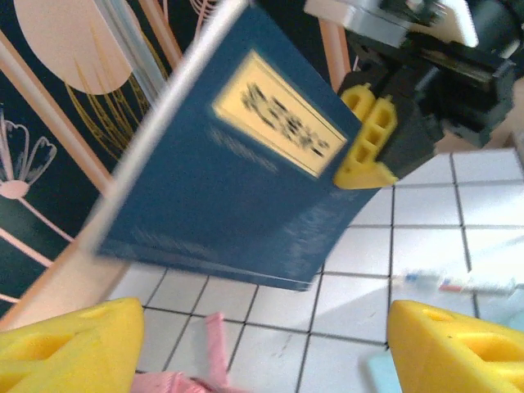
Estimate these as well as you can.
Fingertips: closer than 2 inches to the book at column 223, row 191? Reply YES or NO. NO
